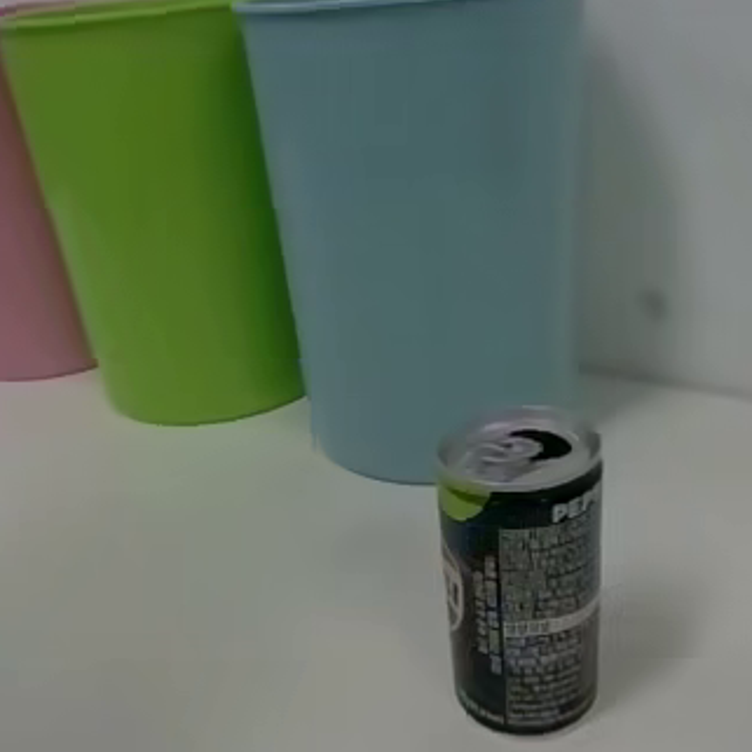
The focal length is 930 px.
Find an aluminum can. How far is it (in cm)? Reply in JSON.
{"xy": [518, 572], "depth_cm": 28.1}
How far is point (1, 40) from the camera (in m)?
0.462
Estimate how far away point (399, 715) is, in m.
0.334
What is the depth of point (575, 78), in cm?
41.1
